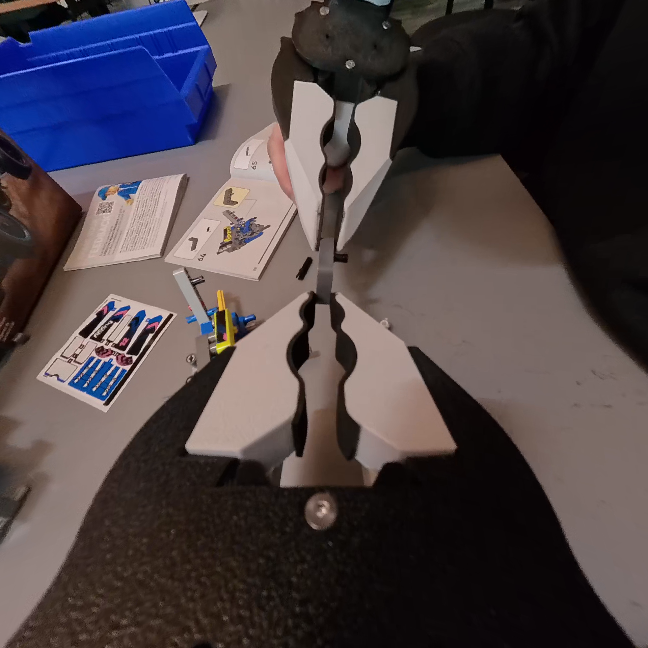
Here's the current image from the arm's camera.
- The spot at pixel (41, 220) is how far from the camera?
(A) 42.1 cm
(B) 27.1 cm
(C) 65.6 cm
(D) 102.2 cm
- (B)
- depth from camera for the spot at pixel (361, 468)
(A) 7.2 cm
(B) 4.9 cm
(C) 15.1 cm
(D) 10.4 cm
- (C)
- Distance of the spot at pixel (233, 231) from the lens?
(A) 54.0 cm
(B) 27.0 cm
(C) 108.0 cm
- (B)
